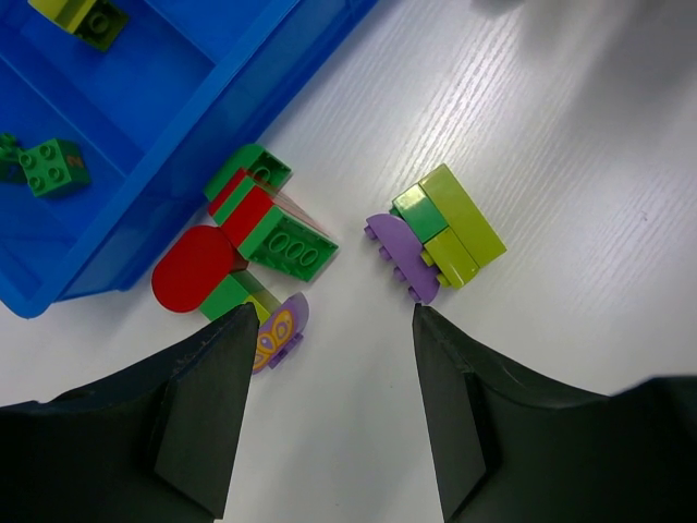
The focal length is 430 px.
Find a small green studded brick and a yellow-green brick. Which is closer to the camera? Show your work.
Small green studded brick: pixel (54, 166), depth: about 28.7 cm
Yellow-green brick: pixel (447, 253), depth: about 24.0 cm
Comparison: 24.0 < 28.7
Closer: yellow-green brick
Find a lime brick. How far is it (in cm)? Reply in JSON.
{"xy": [281, 244], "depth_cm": 23.6}
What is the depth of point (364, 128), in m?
0.283
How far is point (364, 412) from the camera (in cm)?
29.3
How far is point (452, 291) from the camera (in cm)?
28.2
